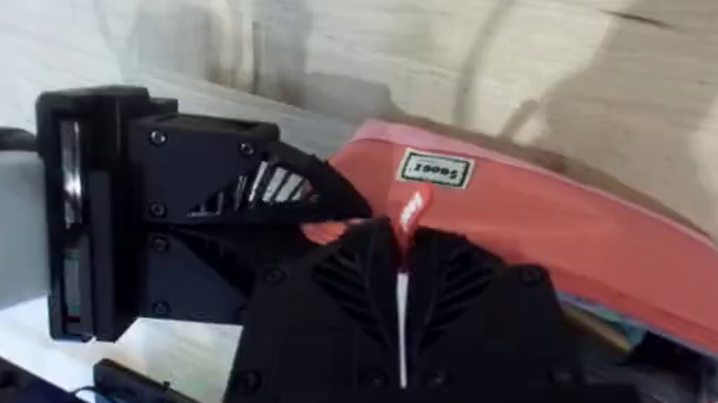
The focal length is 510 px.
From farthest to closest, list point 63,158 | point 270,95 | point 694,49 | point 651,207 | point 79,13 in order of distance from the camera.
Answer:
point 79,13 → point 270,95 → point 651,207 → point 694,49 → point 63,158

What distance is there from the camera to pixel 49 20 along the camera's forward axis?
398mm

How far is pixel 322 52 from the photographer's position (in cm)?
31.4

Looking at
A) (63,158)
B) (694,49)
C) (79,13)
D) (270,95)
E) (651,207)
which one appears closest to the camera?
(63,158)

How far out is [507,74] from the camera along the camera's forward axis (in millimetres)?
272

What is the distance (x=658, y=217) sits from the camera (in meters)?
0.236

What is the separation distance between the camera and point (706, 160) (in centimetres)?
24.4

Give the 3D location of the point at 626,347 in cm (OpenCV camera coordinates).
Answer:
(13.6, 7.5, 25.2)

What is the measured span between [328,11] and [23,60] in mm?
272

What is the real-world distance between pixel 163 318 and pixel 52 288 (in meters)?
0.043

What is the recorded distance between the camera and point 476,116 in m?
0.286

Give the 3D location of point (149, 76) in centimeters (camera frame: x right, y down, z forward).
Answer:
(-14.8, -8.9, 37.6)

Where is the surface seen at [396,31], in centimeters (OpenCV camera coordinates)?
(2.2, -9.7, 29.1)

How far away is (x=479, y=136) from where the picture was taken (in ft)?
0.947

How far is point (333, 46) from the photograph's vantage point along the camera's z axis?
0.310 metres

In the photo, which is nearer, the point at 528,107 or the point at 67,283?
the point at 67,283

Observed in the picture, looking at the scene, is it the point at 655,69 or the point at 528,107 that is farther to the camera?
the point at 528,107

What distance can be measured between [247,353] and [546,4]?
0.224 metres

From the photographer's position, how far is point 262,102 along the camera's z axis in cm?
34.3

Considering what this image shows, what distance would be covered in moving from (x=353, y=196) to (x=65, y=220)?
113 mm

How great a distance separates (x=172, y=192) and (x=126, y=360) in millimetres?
347

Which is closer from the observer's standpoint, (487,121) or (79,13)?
(487,121)
